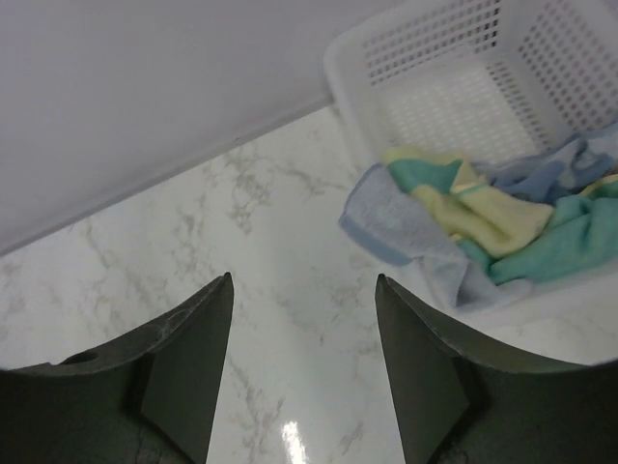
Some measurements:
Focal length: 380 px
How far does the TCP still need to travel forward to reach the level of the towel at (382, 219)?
14.7 cm

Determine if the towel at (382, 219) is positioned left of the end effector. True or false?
False

